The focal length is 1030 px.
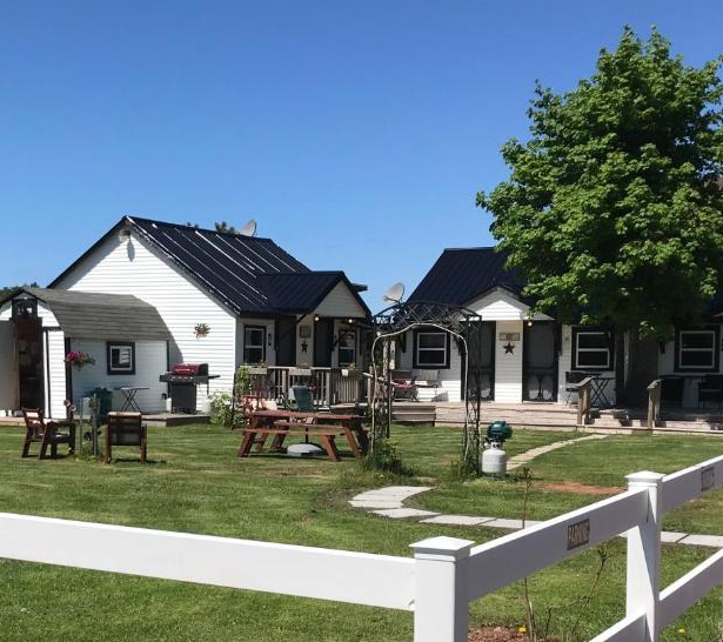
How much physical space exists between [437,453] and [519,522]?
8.21m

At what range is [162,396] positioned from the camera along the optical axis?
28.5m

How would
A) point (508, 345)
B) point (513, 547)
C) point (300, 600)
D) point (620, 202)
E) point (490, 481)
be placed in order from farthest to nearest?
1. point (508, 345)
2. point (620, 202)
3. point (490, 481)
4. point (300, 600)
5. point (513, 547)

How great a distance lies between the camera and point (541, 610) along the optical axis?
6.81 metres

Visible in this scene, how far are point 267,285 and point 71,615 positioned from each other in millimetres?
25264

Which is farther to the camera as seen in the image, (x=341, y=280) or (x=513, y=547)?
(x=341, y=280)

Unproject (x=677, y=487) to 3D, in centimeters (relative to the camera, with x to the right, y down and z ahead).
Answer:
(152, 80, 502)

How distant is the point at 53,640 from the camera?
5.83 m

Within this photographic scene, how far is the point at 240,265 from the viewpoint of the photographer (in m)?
32.3

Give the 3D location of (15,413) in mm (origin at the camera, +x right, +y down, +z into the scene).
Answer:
(-9212, 2448, 26776)

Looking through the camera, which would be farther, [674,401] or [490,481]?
[674,401]

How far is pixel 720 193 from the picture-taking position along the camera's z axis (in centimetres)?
2807

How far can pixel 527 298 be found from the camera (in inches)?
1205

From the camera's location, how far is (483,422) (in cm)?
2620

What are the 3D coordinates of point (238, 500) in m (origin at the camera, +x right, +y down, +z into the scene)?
(-1.45, 2.11, 11.91)

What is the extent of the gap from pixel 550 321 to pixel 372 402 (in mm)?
15893

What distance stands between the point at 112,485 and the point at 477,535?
5.81 m

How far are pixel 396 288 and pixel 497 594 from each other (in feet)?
61.5

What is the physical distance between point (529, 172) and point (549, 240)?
224 cm

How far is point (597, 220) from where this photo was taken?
83.0ft

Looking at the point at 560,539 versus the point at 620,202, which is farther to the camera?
the point at 620,202

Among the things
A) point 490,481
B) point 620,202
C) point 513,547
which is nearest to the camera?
point 513,547

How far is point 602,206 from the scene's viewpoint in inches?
1002
